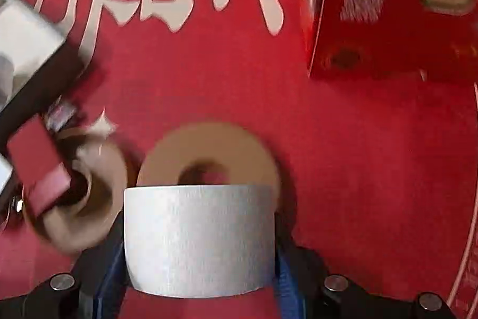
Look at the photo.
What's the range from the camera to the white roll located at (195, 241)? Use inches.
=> 3.1 inches.
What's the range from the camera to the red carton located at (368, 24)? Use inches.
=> 6.2 inches.
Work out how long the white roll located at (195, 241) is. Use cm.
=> 4.2 centimeters.
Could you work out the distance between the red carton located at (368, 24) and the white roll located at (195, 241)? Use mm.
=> 153 millimeters.
